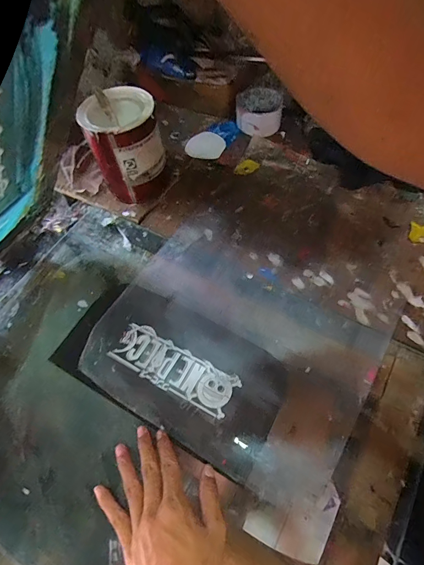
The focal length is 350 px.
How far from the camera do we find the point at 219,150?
0.632m

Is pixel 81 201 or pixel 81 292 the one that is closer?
pixel 81 292

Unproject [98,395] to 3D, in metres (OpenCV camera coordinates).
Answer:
(-0.138, 0.138, 0.425)

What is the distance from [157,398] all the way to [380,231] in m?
0.387

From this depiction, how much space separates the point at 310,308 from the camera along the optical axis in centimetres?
46.5

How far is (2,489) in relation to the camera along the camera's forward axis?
14.97 inches

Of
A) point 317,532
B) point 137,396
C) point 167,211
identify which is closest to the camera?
point 317,532

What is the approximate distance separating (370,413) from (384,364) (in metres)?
0.063

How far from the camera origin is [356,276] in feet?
1.605

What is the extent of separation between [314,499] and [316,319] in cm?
20.3

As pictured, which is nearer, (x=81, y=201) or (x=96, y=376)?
(x=96, y=376)

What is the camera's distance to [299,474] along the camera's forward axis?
365mm

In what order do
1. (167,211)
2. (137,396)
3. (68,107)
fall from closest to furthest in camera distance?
(137,396) < (167,211) < (68,107)

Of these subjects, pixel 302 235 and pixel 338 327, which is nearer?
pixel 338 327

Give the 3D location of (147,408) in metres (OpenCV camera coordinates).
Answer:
(-0.075, 0.147, 0.406)

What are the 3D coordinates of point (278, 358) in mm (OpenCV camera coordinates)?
(83, 95, 434)

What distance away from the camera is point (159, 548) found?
307 millimetres

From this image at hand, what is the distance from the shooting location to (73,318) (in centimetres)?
48.4

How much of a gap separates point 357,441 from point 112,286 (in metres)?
0.370

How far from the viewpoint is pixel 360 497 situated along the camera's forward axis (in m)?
0.361

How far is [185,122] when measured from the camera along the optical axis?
69.5 cm

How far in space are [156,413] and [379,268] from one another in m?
0.358

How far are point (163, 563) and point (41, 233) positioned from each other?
0.480 m
